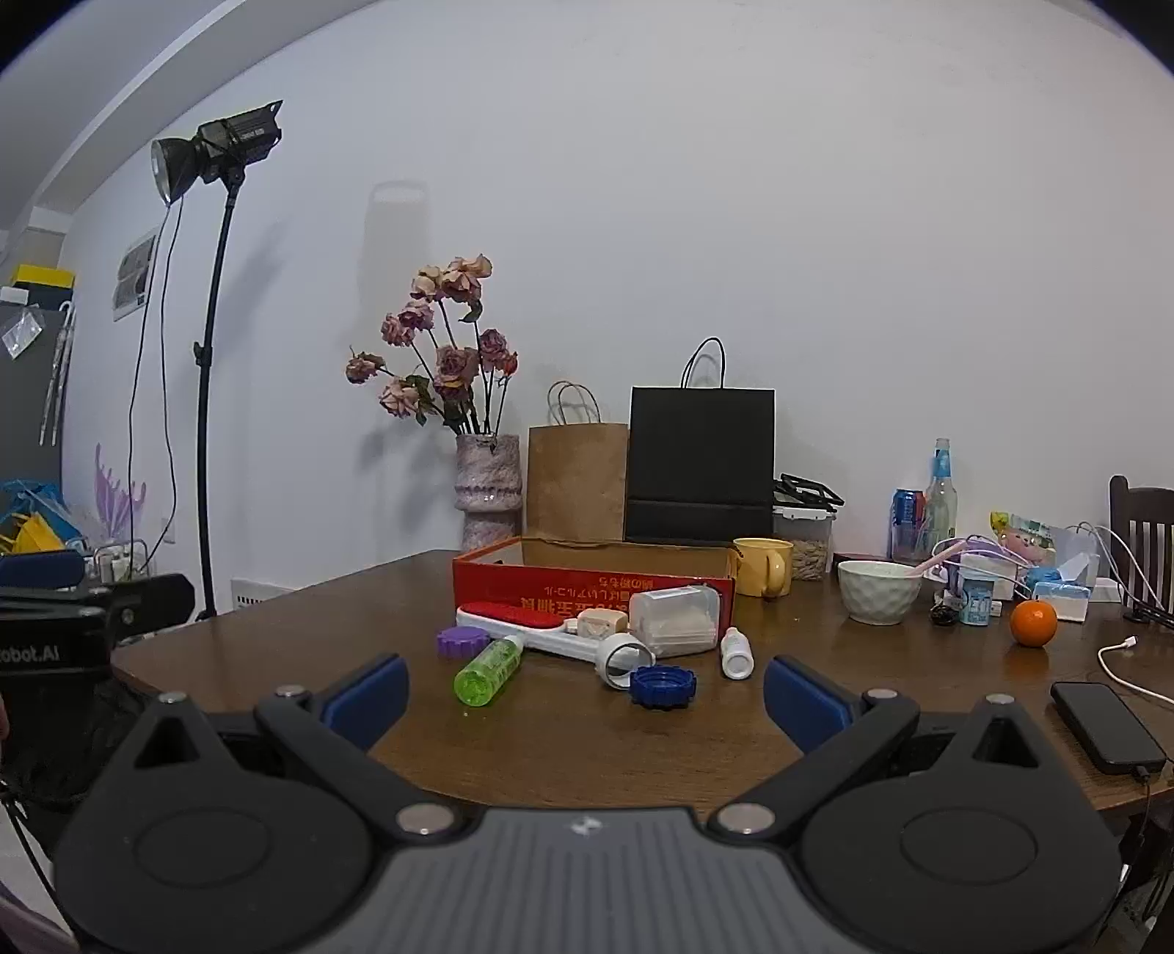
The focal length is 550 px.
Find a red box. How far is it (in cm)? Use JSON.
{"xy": [556, 577], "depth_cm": 60.8}
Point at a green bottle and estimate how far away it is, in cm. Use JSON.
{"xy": [486, 674], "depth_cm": 42.0}
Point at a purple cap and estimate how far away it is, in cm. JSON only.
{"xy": [458, 641], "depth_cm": 52.1}
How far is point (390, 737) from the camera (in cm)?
35.3
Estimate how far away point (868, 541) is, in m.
0.96
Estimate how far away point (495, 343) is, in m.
0.91
